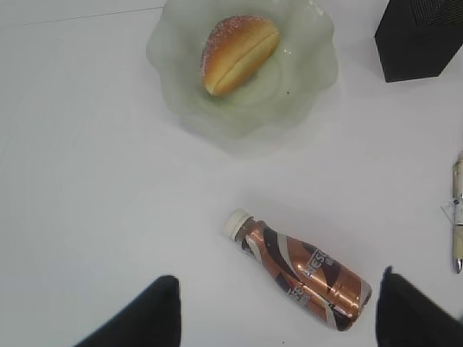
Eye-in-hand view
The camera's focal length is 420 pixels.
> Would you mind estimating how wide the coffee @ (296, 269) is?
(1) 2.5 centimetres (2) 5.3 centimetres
2
